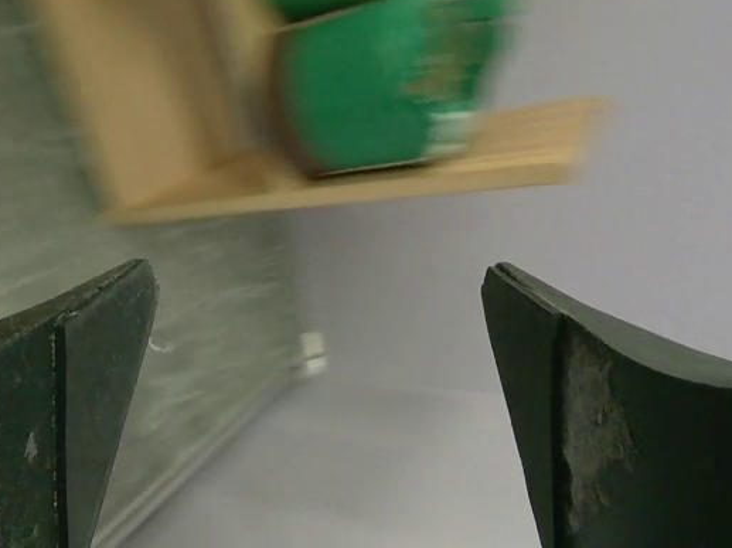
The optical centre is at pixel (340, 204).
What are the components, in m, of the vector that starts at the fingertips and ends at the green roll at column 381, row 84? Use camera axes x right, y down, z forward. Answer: (0.028, -0.090, 0.192)
